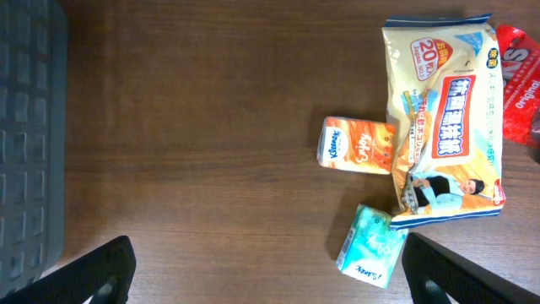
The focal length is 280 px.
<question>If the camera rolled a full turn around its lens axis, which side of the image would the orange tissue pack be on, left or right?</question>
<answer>right</answer>
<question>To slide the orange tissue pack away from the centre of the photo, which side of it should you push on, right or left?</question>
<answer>left</answer>
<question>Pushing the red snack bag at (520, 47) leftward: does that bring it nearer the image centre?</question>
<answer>yes</answer>
